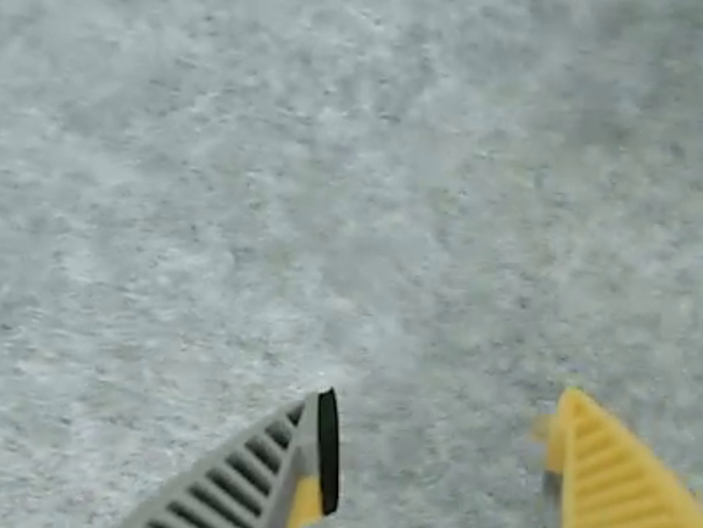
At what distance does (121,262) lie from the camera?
20.1 centimetres

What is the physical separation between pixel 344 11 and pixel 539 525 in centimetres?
16.0

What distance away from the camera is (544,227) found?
0.20 metres

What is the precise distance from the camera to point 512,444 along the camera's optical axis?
22.5cm

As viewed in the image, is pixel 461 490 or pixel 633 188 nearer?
pixel 633 188

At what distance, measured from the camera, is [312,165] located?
189 millimetres

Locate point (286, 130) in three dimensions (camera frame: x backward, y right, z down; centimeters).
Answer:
(-18.5, -1.5, -3.1)

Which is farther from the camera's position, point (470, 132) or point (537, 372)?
point (537, 372)

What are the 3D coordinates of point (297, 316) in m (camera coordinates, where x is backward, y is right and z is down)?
(-0.207, -0.014, 0.014)

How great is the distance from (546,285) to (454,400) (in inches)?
1.65

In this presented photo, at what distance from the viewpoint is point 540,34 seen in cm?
17.5

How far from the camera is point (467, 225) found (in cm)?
19.5

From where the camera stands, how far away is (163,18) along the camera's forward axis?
175mm

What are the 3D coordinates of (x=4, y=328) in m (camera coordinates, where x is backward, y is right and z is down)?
(-0.210, -0.090, 0.017)

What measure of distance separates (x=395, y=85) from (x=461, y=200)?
32 mm

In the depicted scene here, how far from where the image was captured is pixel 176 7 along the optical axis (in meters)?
0.17

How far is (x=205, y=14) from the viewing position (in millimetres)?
174

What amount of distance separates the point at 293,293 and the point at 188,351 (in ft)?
0.11

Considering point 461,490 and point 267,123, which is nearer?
point 267,123

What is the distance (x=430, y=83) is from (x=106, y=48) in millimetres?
71

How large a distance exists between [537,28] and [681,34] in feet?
0.10
